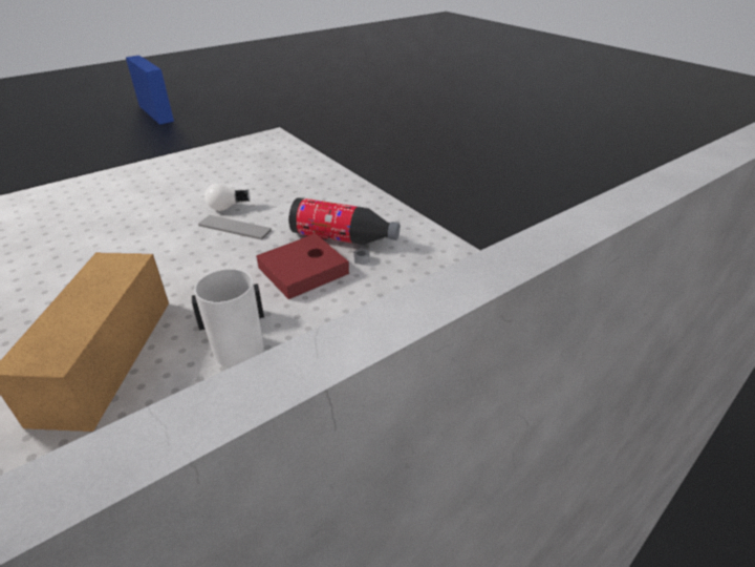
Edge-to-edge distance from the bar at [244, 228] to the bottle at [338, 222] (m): 0.045 m
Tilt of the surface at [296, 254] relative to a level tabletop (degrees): 0°
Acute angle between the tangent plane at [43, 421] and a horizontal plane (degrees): 90°
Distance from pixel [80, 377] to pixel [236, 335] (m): 0.167 m
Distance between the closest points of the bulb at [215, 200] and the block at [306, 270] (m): 0.182 m
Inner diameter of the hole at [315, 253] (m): 0.027 m
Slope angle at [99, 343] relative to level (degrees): 90°
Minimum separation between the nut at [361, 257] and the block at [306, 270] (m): 0.023 m
